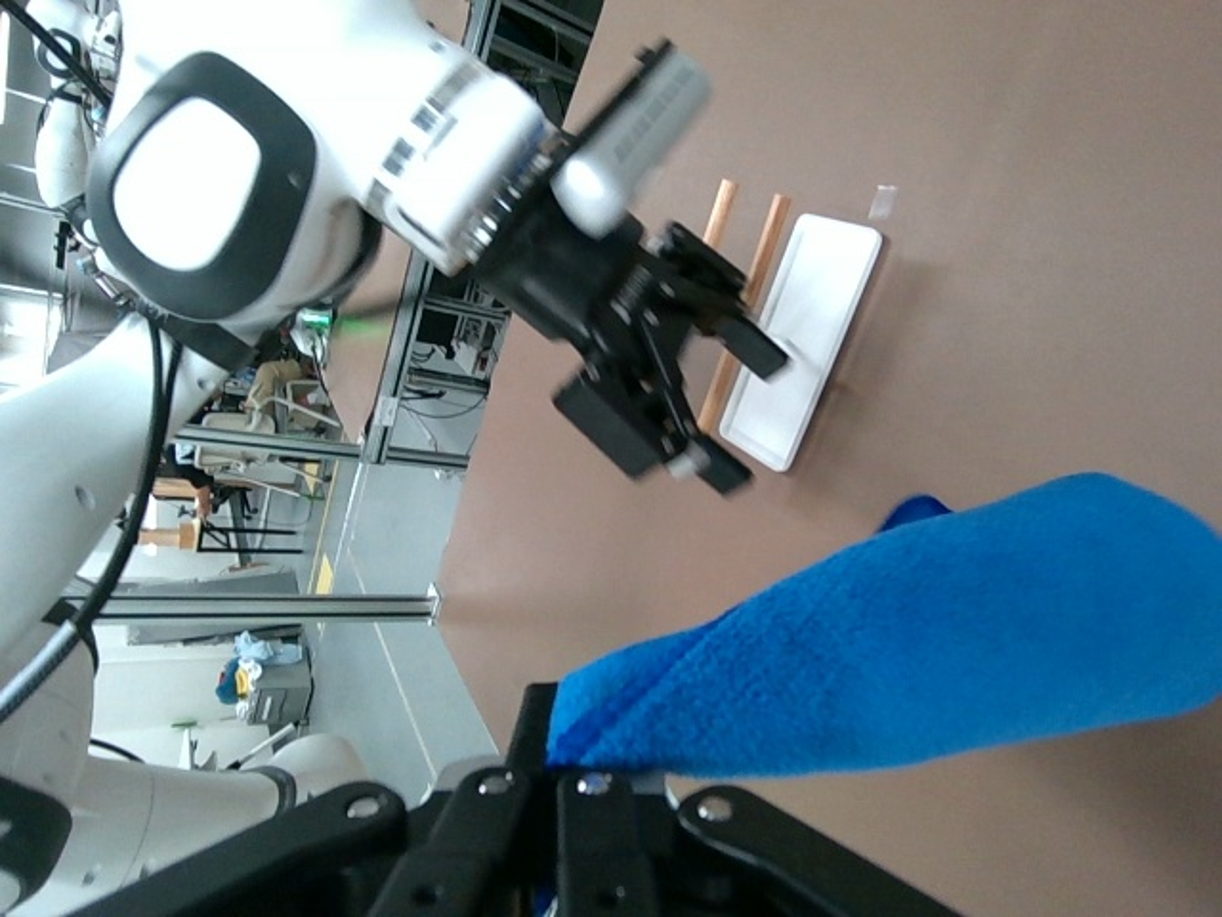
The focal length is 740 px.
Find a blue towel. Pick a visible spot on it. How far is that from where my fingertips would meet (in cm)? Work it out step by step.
Where the fingertips would meet: at (567, 730), depth ≈ 16.4 cm
Blue towel: at (1054, 610), depth ≈ 15.3 cm
Forward = object depth - fingertip depth = 15.3 - 16.4 = -1.1 cm
Right of the fingertips ≈ 10.3 cm
Down from the fingertips ≈ -2.9 cm
Straight-line distance = sqrt(forward^2 + right^2 + down^2) = sqrt((-1.1)^2 + 10.3^2 + (-2.9)^2) = 10.8 cm
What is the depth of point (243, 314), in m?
0.331
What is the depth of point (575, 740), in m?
0.135
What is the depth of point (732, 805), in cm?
10.9
